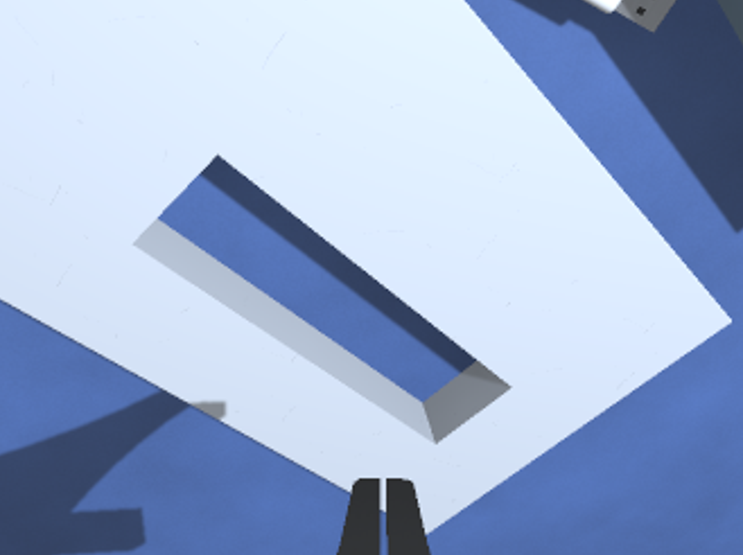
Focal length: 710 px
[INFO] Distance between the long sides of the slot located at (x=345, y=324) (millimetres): 27
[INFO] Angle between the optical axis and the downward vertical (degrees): 36
